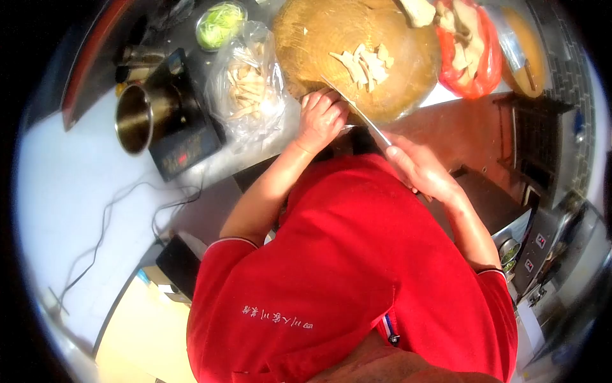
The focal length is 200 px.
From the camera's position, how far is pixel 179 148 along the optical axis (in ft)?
1.60

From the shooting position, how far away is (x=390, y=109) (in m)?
0.39

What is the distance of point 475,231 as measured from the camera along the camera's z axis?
0.26 meters

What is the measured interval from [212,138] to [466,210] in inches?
24.32

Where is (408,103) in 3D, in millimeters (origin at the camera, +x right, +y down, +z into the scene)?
(199, -208, 377)

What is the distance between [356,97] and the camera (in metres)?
0.38

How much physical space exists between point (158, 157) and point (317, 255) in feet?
2.11

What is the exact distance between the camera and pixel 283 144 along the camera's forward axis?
1.725ft

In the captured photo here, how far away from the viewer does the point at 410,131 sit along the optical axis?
1.28 meters

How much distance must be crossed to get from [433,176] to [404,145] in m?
0.07

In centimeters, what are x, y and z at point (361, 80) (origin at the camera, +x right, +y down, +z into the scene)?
(8.8, -24.4, 35.7)

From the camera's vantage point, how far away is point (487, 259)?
257 millimetres

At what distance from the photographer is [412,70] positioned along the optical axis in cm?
34.0

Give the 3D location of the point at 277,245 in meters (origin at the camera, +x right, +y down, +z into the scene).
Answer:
(-0.058, 0.067, 0.258)

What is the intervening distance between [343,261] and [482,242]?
0.27 m

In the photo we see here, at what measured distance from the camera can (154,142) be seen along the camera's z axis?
0.47 m
